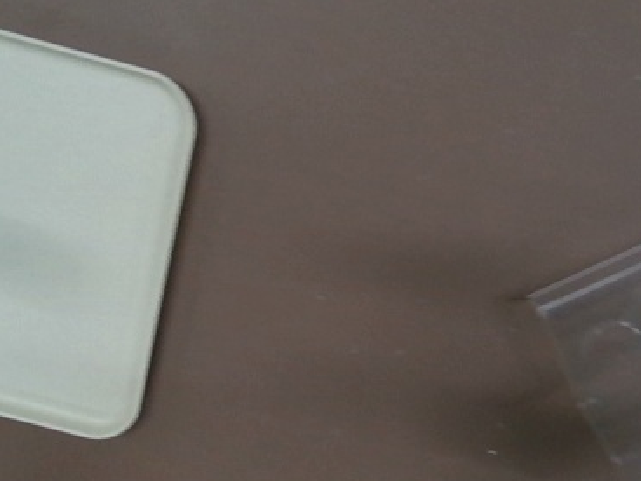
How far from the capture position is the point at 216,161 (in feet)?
1.493

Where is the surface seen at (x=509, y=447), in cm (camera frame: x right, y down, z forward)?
(14.1, 15.4, 48.7)

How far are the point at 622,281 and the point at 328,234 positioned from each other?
0.206 m

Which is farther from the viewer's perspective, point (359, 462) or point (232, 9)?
point (359, 462)

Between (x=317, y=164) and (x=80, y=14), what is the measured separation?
0.177 metres

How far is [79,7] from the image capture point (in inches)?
17.33

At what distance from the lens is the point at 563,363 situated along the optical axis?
18.54 inches

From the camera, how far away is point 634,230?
1.472 ft

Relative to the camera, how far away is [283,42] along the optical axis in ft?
1.436

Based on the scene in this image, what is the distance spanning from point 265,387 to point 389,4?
274 millimetres

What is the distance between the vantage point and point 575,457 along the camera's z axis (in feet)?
1.592

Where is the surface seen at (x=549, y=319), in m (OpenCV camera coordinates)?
(0.161, 0.056, 0.465)

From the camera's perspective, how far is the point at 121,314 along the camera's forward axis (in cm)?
47.9

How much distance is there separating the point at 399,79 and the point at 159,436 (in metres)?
0.311

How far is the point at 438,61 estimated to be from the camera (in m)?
0.434

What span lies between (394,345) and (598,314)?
0.144 metres

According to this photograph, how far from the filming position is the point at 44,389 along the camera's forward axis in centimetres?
49.5

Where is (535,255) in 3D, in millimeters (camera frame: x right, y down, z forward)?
(147, 10, 456)

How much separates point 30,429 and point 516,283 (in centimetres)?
37.7

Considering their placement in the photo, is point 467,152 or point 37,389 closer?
point 467,152

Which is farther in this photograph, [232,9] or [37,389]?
[37,389]
